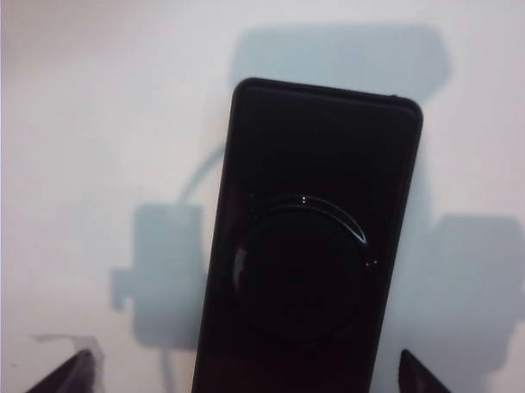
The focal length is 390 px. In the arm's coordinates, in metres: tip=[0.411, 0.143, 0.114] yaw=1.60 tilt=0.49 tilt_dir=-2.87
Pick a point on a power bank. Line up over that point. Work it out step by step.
Power bank: pixel (310, 241)
Where the gripper would land: (278, 291)
Gap right in the image ~ 0.013 m
Gap up in the image ~ 0.021 m
Image right, in the arm's axes = (cos(yaw), sin(yaw)) = (cos(1.60), sin(1.60)) = (-0.029, 1.000)
Image up, in the arm's axes = (-sin(yaw), cos(yaw)) = (-1.000, -0.029)
Move = gap right * image right + gap up * image up = 0.013 * (-0.029, 1.000) + 0.021 * (-1.000, -0.029) = (-0.021, 0.012) m
New position = tip + move = (0.411, 0.143) + (-0.021, 0.012) = (0.390, 0.155) m
Length of the move = sqrt((-0.021)**2 + 0.012**2) = 0.024 m
Lined up before the move (within 0.02 m)? 0.024 >= 0.02, so no
